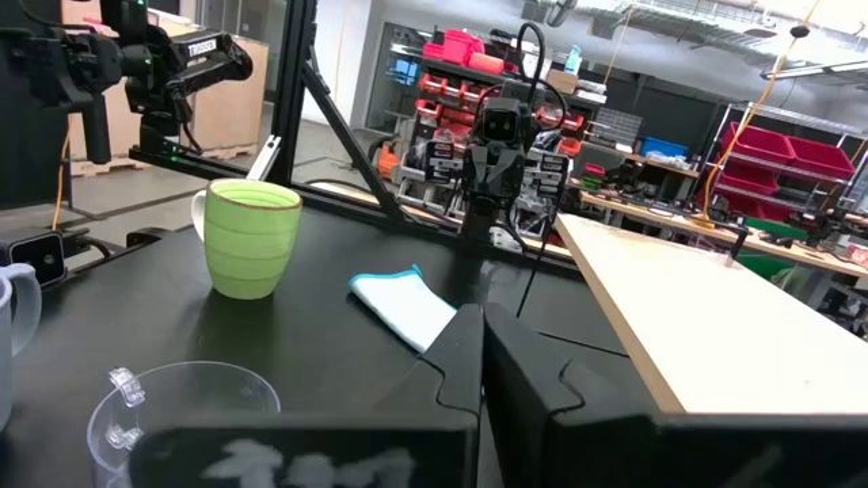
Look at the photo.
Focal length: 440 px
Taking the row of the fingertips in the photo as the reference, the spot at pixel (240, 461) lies below it.
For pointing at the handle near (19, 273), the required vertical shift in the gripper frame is down.
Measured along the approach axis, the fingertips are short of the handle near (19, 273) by 13.7 cm.
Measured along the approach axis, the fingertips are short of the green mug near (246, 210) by 29.4 cm.
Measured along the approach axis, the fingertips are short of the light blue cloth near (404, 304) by 35.1 cm.
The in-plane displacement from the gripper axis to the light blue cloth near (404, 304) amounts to 5.1 cm left and 18.9 cm down.
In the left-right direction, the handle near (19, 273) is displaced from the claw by 25.9 cm left.
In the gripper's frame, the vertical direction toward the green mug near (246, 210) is down.
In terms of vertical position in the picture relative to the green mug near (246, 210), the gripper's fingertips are further down.
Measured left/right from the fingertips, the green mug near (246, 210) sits 19.1 cm left.
